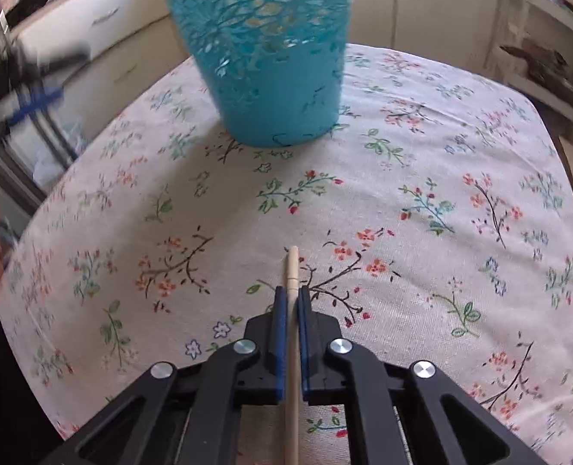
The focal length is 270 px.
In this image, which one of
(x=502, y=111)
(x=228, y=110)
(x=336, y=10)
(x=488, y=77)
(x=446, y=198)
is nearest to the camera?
(x=336, y=10)

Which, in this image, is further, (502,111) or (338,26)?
(502,111)

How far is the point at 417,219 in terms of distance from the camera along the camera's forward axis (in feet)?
0.469

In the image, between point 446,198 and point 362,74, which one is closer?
point 446,198

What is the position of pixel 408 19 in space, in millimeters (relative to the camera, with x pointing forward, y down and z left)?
(629, -754, -424)

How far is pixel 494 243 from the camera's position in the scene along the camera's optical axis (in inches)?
4.95

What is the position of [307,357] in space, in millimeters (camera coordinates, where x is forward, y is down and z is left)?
(75, 38, -6)

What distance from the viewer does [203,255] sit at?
14.8cm

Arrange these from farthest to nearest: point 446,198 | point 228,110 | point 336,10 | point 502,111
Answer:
1. point 502,111
2. point 228,110
3. point 446,198
4. point 336,10

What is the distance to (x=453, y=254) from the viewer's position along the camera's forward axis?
0.420 ft

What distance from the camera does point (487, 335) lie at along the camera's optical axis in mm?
100

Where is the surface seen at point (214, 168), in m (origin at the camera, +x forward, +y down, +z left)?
(0.185, -0.046, 0.053)

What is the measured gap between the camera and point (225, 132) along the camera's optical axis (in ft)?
0.682

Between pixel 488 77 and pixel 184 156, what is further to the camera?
pixel 488 77

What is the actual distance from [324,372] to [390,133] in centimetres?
17.9

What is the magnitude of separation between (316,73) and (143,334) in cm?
18.4

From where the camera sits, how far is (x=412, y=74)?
233mm

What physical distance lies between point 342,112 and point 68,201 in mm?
271

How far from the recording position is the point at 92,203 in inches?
7.29

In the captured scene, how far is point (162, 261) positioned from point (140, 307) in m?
0.031

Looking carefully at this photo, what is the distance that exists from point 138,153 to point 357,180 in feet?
0.635

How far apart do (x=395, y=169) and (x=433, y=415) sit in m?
0.153

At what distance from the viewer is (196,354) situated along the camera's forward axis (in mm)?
117
